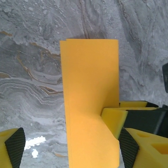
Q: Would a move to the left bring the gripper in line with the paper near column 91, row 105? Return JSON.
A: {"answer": false}
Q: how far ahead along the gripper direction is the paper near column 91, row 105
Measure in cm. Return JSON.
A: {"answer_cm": 9}
